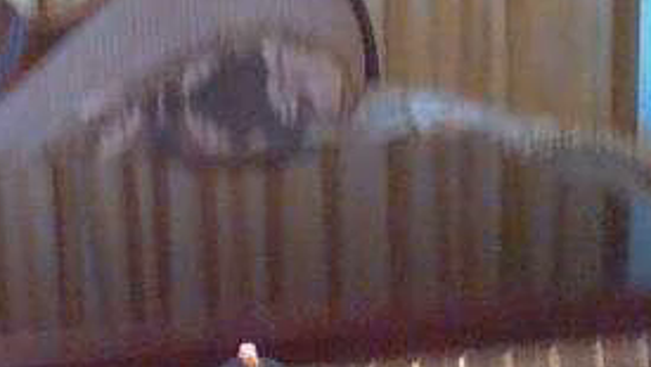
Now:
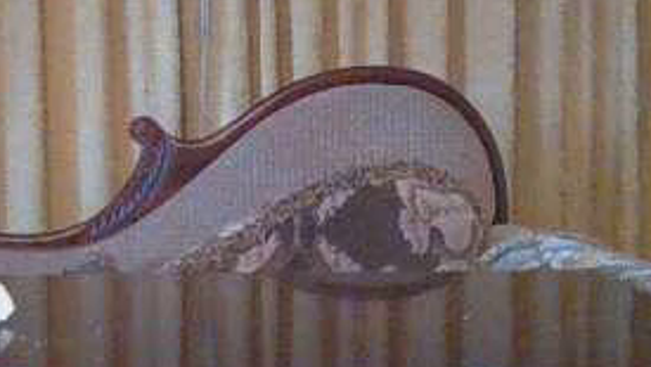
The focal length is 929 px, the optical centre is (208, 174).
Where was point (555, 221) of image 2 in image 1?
[424, 79]
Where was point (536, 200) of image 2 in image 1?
[405, 57]
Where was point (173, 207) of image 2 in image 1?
[31, 88]
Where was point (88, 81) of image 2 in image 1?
out of view
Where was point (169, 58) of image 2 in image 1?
out of view
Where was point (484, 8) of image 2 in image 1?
out of view
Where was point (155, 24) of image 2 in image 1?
out of view
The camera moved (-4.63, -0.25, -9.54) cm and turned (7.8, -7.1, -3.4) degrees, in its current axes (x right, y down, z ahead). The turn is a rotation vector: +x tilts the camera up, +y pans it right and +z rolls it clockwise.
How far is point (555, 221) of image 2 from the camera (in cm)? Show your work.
Match in image 1: (424, 79)
Lens distortion: small
Without the rotation = (424, 79) rotated by (-7.8, 7.1, 3.4) degrees = (550, 222)
Disparity in x = 550 − 555 = -5 px, too small to triangulate
Estimated depth ≈ 266.9 cm
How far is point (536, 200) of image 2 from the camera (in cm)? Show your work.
Match in image 1: (405, 57)
Lens distortion: small
Without the rotation = (405, 57) rotated by (-7.8, 7.1, 3.4) degrees = (530, 198)
Disparity in x = 530 − 536 = -6 px, too small to triangulate
Estimated depth ≈ 267.6 cm
